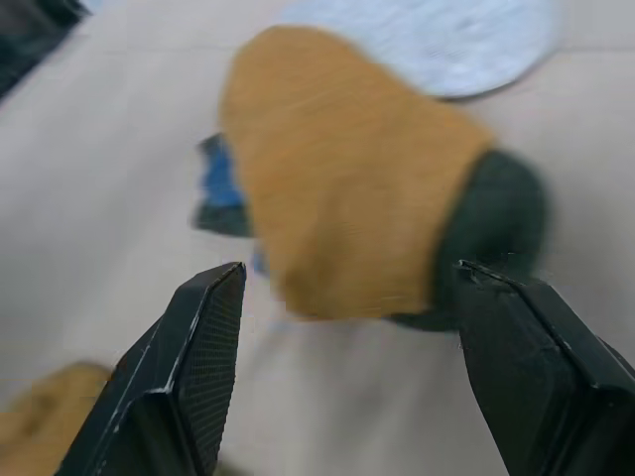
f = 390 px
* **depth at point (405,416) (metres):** 0.12
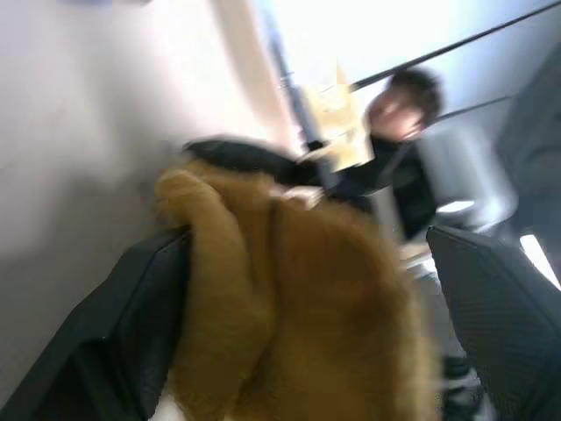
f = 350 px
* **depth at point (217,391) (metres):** 0.08
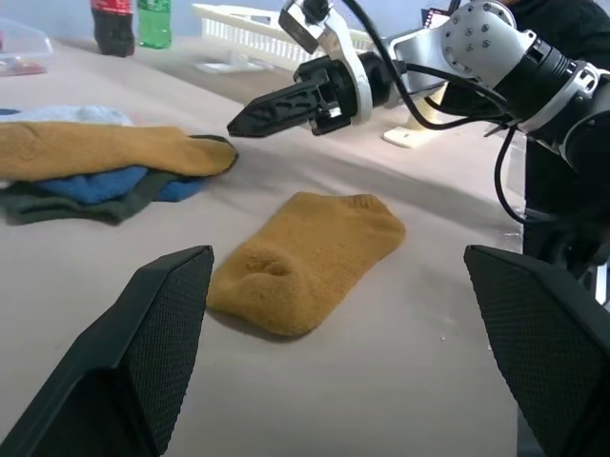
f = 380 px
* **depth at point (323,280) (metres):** 0.22
